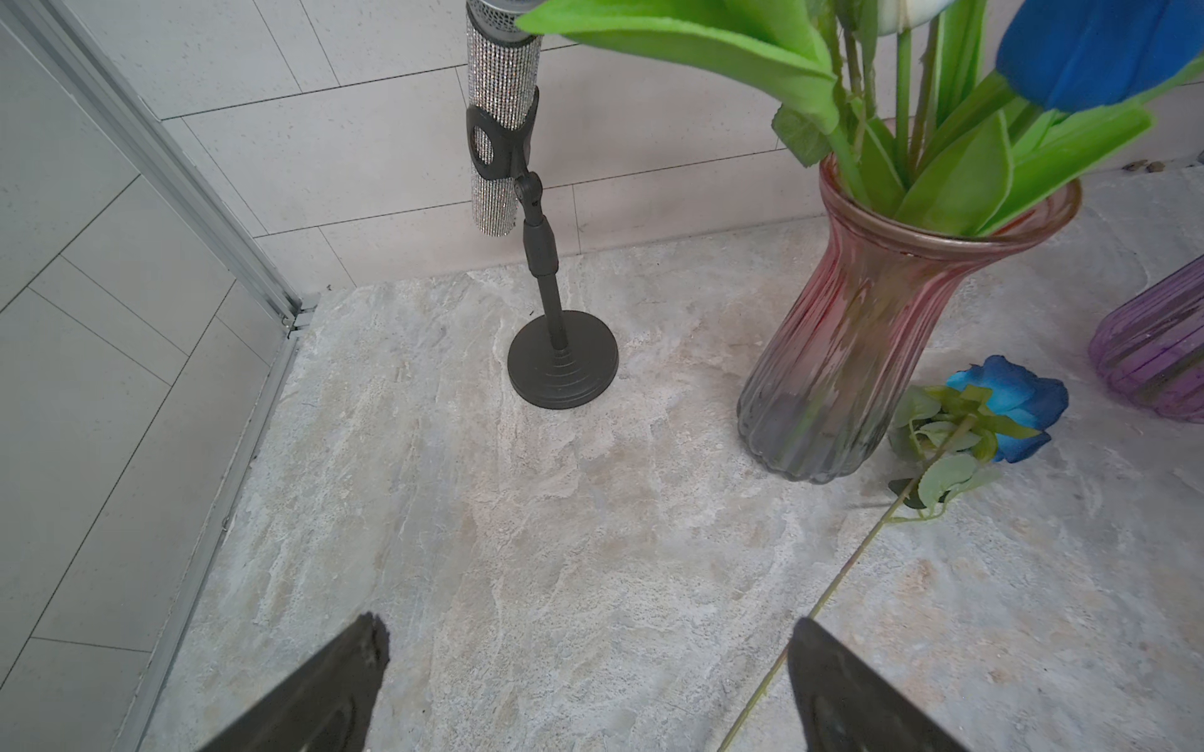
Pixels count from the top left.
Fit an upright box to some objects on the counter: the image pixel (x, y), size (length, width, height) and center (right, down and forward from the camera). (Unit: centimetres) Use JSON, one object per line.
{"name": "blue artificial rose", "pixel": [1032, 401], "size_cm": [6.5, 5.2, 5.9], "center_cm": [30.7, 2.8, 33.2]}

